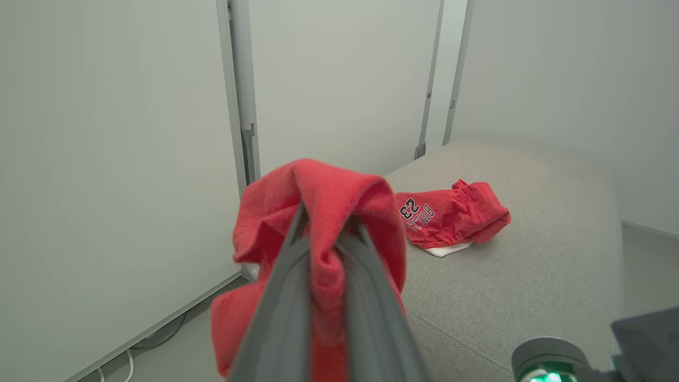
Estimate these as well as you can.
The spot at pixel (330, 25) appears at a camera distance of 808 mm.
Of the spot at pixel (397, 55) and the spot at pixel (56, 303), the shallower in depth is the spot at pixel (56, 303).
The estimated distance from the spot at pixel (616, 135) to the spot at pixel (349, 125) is 955 mm.
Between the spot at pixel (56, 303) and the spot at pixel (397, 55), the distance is 1220 mm.
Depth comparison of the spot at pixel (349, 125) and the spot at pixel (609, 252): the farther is the spot at pixel (349, 125).
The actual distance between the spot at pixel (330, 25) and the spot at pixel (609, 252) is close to 837 mm.
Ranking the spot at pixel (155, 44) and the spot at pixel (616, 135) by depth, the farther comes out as the spot at pixel (616, 135).
